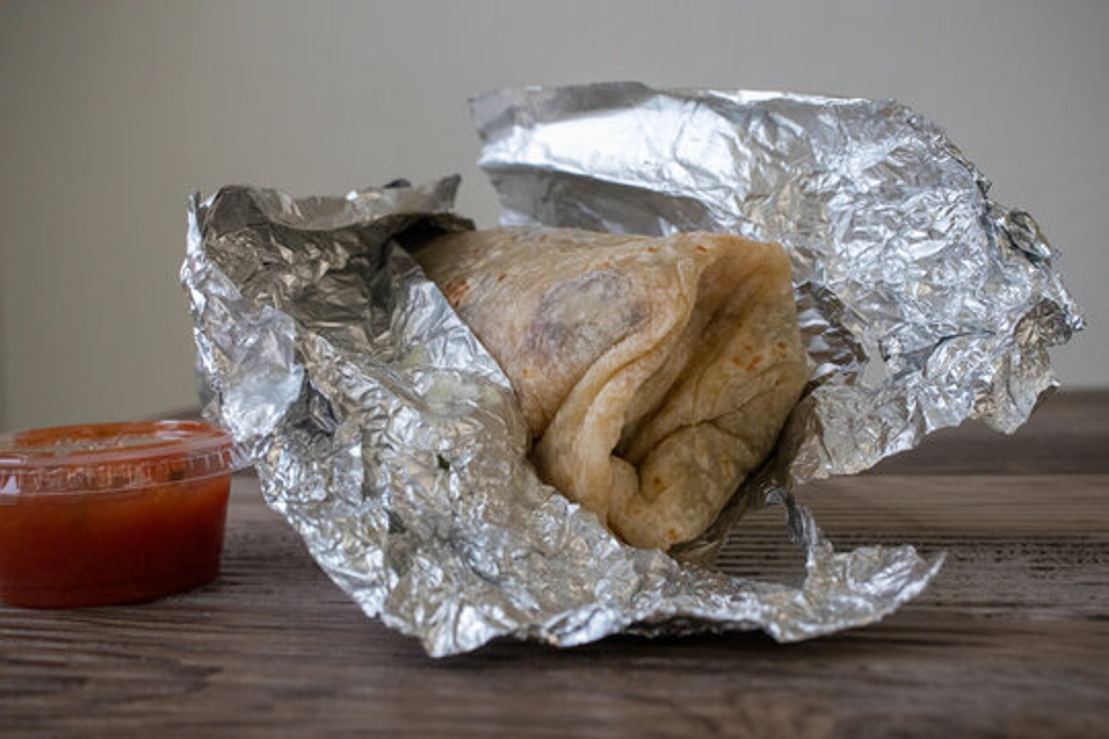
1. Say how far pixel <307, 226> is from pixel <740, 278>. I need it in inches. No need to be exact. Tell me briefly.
5 inches or so.
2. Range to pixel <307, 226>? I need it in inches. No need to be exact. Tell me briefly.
Depth: 20 inches.
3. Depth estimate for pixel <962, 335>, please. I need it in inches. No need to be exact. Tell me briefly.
Maybe 18 inches.
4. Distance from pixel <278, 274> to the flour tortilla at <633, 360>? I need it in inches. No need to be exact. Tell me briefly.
My estimate is 5 inches.
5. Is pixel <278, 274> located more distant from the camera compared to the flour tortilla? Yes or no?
yes
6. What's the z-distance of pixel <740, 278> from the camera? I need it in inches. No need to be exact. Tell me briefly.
I'd estimate 17 inches.
